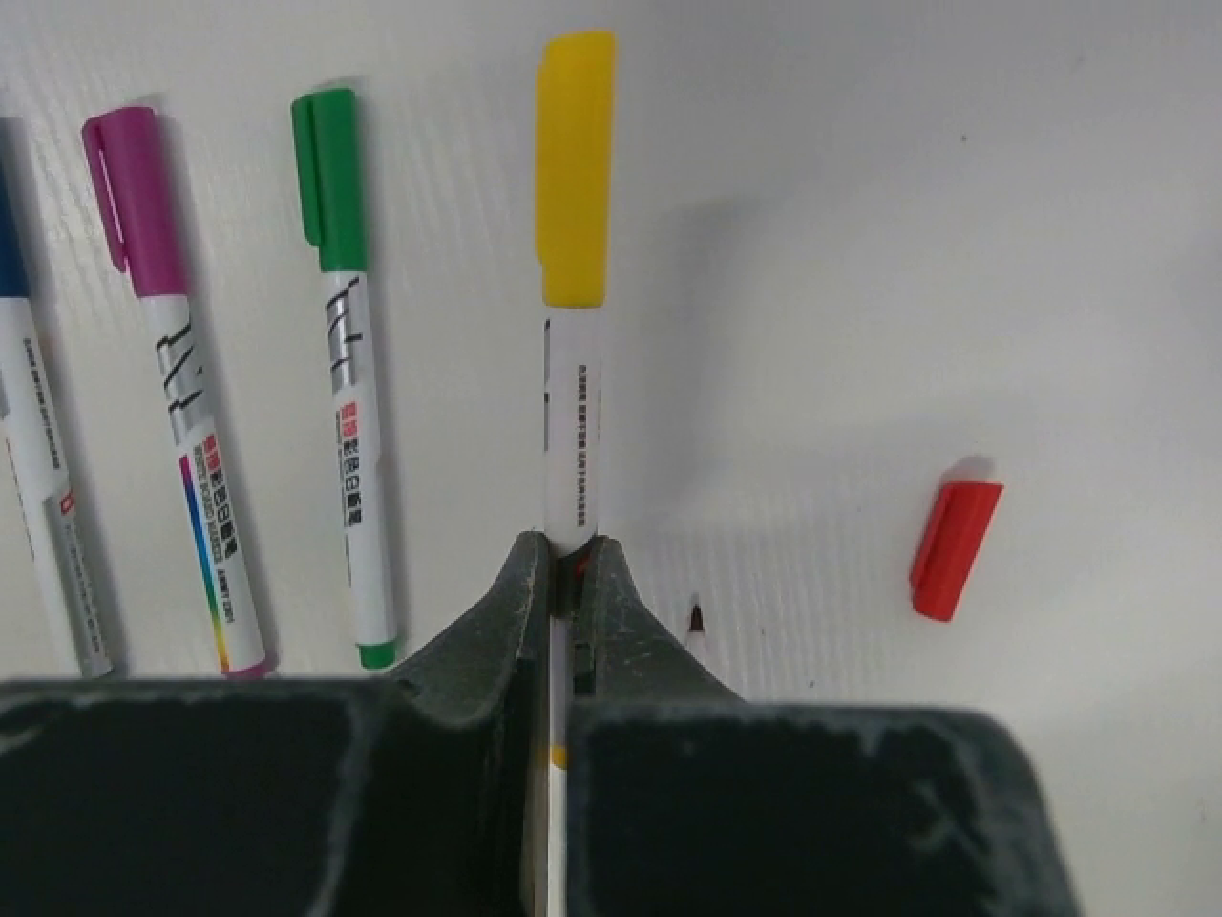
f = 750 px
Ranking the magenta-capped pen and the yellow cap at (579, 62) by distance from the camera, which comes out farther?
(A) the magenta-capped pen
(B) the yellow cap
(A)
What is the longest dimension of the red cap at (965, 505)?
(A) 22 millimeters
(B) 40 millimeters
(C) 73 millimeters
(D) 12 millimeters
(B)
